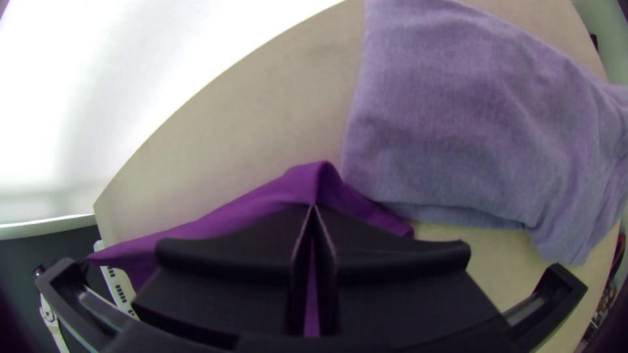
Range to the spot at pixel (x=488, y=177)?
Approximately 10.0 centimeters.
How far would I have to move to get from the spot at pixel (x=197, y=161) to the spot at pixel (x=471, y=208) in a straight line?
Approximately 26.3 centimeters.
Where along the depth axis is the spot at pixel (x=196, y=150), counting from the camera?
Approximately 22.8 centimeters.
